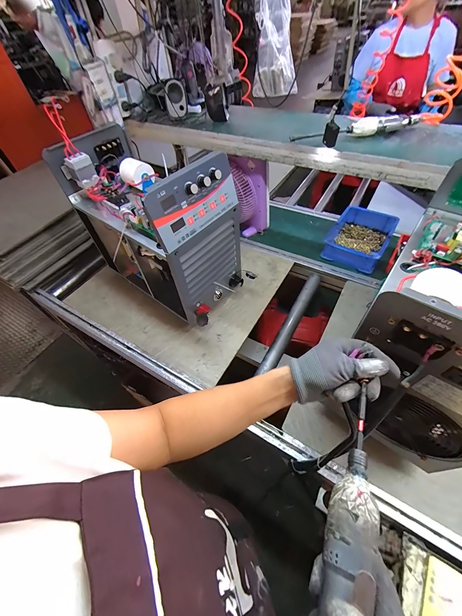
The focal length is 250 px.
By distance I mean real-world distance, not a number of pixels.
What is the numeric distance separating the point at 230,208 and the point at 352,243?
63.0cm

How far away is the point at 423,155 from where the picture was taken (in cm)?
66.5

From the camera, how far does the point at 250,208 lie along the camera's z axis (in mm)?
1077

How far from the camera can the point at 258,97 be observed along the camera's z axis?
103.3 cm

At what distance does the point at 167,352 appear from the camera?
0.81 m

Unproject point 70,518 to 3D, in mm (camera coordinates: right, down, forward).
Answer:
(-110, 144, 172)

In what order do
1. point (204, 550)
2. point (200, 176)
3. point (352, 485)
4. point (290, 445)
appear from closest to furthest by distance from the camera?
1. point (204, 550)
2. point (352, 485)
3. point (200, 176)
4. point (290, 445)

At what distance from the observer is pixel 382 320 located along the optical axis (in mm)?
346

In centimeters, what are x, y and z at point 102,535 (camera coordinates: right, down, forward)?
(-8.9, 15.7, 17.4)

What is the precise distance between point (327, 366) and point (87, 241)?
114.1cm

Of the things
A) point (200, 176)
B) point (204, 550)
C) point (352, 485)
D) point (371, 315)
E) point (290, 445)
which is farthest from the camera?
point (290, 445)

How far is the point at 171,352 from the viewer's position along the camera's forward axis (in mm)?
806

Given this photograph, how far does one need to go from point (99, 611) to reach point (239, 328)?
709 mm

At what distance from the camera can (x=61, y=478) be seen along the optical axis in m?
0.19

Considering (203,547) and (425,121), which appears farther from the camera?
(425,121)

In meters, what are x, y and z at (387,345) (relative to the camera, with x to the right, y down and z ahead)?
(0.226, 0.054, 0.364)

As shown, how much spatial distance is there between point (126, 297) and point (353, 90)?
1.75 m

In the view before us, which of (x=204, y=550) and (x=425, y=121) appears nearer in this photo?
(x=204, y=550)

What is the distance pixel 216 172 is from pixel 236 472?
4.182ft

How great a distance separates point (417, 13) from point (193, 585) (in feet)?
7.08

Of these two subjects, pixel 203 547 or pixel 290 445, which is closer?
pixel 203 547

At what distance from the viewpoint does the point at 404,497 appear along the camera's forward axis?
0.54 meters

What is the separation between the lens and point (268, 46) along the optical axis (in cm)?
88.4
